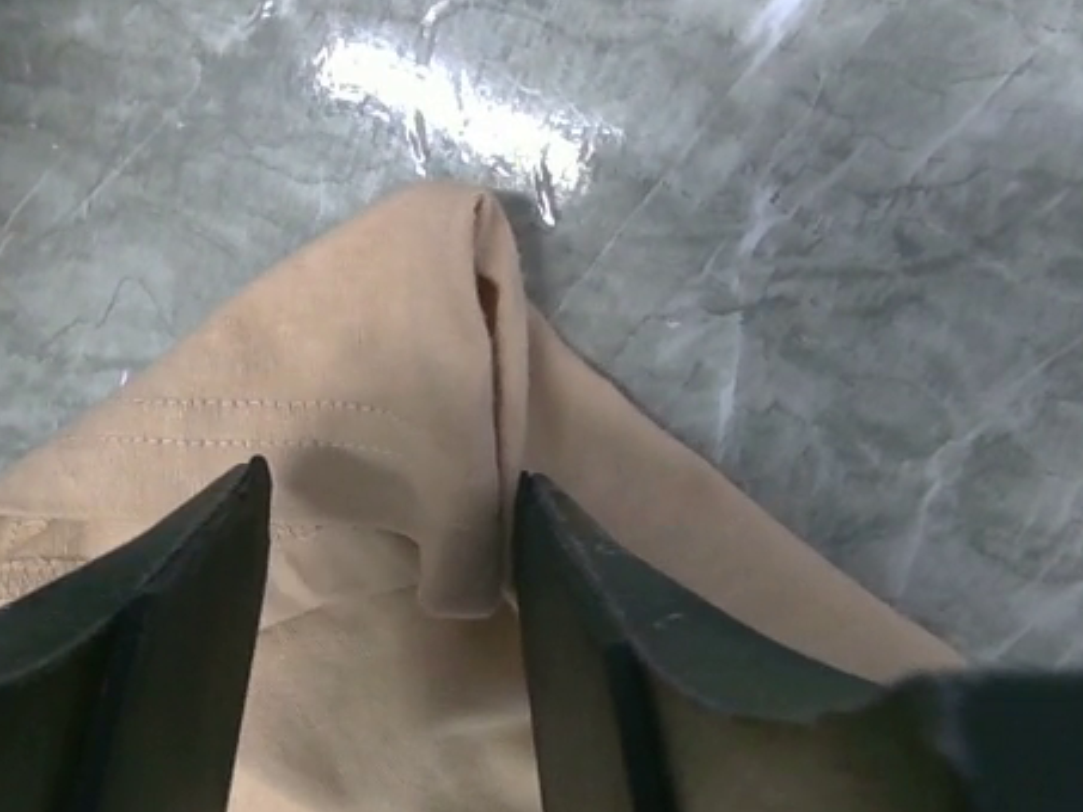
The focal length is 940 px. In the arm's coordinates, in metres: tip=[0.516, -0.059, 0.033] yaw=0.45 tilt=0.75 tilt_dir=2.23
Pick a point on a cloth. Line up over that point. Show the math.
Cloth: at (395, 378)
Going straight down, the gripper lands at: (394, 484)
Gap right in the image ≈ 0.000 m
Gap up in the image ≈ 0.018 m
Image right, in the arm's axes = (cos(yaw), sin(yaw)) = (cos(0.45), sin(0.45)) = (0.900, 0.435)
Image up, in the arm's axes = (-sin(yaw), cos(yaw)) = (-0.435, 0.900)
Move = gap right × image right + gap up × image up = 0.000 × (0.900, 0.435) + 0.018 × (-0.435, 0.900) = (-0.008, 0.016) m
New position = tip + move = (0.516, -0.059) + (-0.008, 0.016) = (0.508, -0.043) m
Length of the move = √((-0.008)² + 0.016²) = 0.018 m
Lined up to begin with (within 0.02 m)? 0.018 < 0.02, so yes
